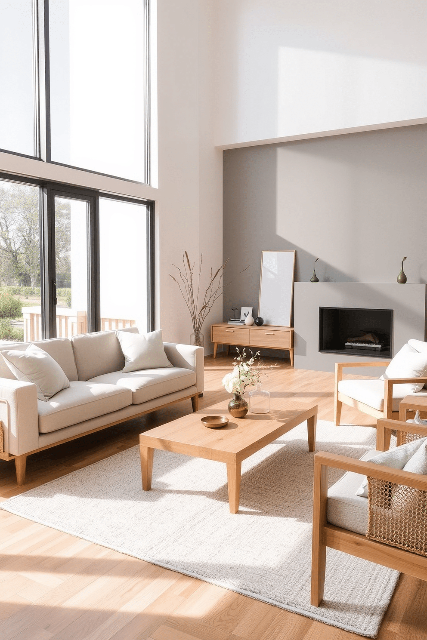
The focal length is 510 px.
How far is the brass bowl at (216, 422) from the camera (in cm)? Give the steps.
Opposite edges: (200, 421), (228, 421)
True size: about 17.9 cm
Size in the image = 228 - 200 = 28 px
Distance from the camera = focal length * true size / size in the image = 510 * 17.9 / 28 = 326.0 cm
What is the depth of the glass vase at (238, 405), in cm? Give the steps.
Opposite edges: (237, 393), (237, 417)
True size: about 16.5 cm
Size in the image = 417 - 393 = 24 px
Distance from the camera = focal length * true size / size in the image = 510 * 16.5 / 24 = 350.6 cm
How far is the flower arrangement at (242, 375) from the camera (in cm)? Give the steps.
Opposite edges: (259, 350), (239, 394)
True size: about 32.2 cm
Size in the image = sqrt((259 - 239)^2 + (394 - 350)^2) = 48 px
Distance from the camera = focal length * true size / size in the image = 510 * 32.2 / 48 = 342.1 cm
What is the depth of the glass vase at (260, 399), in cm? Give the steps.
Opposite edges: (259, 381), (259, 413)
True size: about 22.9 cm
Size in the image = 413 - 381 = 32 px
Distance from the camera = focal length * true size / size in the image = 510 * 22.9 / 32 = 365.0 cm
